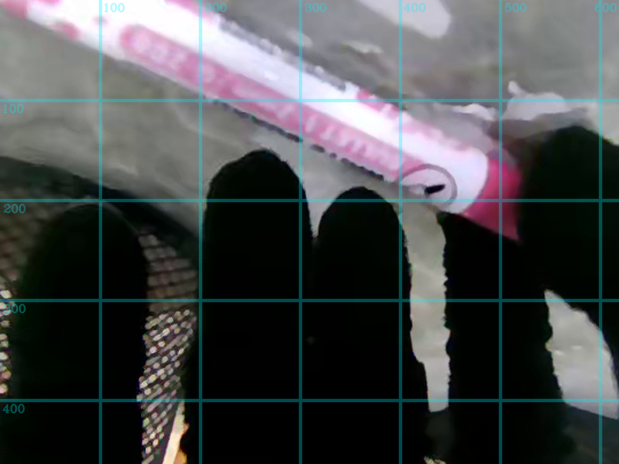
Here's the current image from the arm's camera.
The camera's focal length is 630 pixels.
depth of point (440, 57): 88 millimeters
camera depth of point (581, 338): 173 millimeters
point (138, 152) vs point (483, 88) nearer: point (483, 88)
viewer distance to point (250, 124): 110 millimeters
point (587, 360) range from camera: 187 millimeters
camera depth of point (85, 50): 102 millimeters
